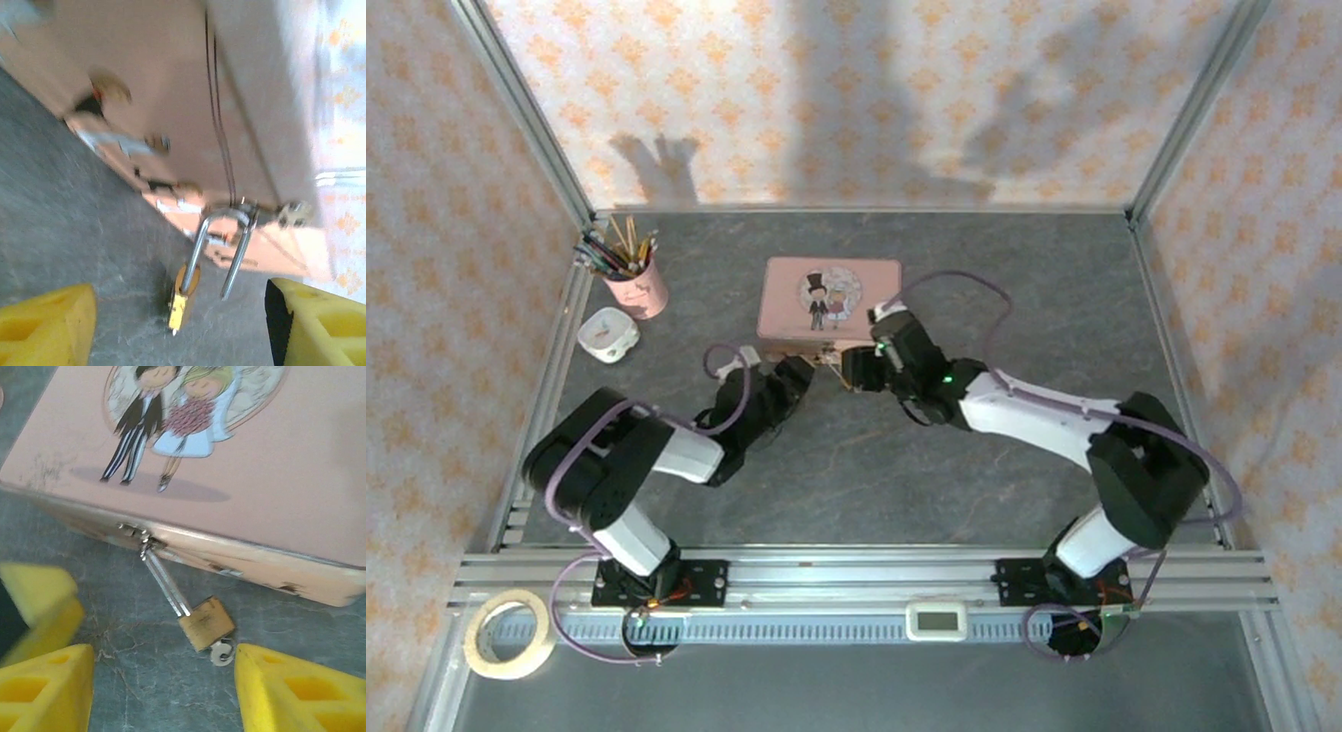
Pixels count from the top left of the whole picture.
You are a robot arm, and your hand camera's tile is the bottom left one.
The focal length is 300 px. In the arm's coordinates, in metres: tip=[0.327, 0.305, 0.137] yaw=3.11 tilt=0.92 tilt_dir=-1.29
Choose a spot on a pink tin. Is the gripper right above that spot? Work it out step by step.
Pink tin: at (283, 480)
Going straight down, the gripper lands at: (197, 662)
Error right in the image ≈ 0.046 m
Error up in the image ≈ 0.077 m
Image right, in the arm's axes = (cos(yaw), sin(yaw)) = (cos(3.11), sin(3.11)) = (-1.000, 0.032)
Image up, in the arm's axes = (-sin(yaw), cos(yaw)) = (-0.032, -1.000)
Move = error right × image right + error up × image up = 0.046 × (-1.000, 0.032) + 0.077 × (-0.032, -1.000) = (-0.048, -0.076) m
Goal = tip + move = (0.327, 0.305) + (-0.048, -0.076) = (0.279, 0.229) m
Distance to move = √((-0.048)² + (-0.076)²) = 0.090 m
Lined up (within 0.02 m)? 0.090 ≥ 0.02, so no
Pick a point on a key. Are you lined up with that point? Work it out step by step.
Key: at (222, 653)
Going straight down, the gripper lands at: (197, 662)
Error right in the image ≈ -0.006 m, ignoring height (the point only appears right of the landing spot because of the viewpoint)
Error up in the image ≈ 0.008 m
Image right, in the arm's axes = (cos(yaw), sin(yaw)) = (cos(3.11), sin(3.11)) = (-1.000, 0.032)
Image up, in the arm's axes = (-sin(yaw), cos(yaw)) = (-0.032, -1.000)
Move = error right × image right + error up × image up = -0.006 × (-1.000, 0.032) + 0.008 × (-0.032, -1.000) = (0.006, -0.008) m
Goal = tip + move = (0.327, 0.305) + (0.006, -0.008) = (0.333, 0.297) m
Distance to move = √(0.006² + (-0.008)²) = 0.010 m
Lined up (within 0.02 m)? 0.010 < 0.02, so yes
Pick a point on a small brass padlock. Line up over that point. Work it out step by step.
Small brass padlock: at (207, 623)
Going straight down, the gripper lands at: (197, 662)
Error right in the image ≈ -0.011 m, ignoring height (the point only appears right of the landing spot because of the viewpoint)
Error up in the image ≈ 0.026 m
Image right, in the arm's axes = (cos(yaw), sin(yaw)) = (cos(3.11), sin(3.11)) = (-1.000, 0.032)
Image up, in the arm's axes = (-sin(yaw), cos(yaw)) = (-0.032, -1.000)
Move = error right × image right + error up × image up = -0.011 × (-1.000, 0.032) + 0.026 × (-0.032, -1.000) = (0.010, -0.026) m
Goal = tip + move = (0.327, 0.305) + (0.010, -0.026) = (0.337, 0.279) m
Distance to move = √(0.010² + (-0.026)²) = 0.028 m
Lined up already (within 0.02 m)? 0.028 ≥ 0.02, so no
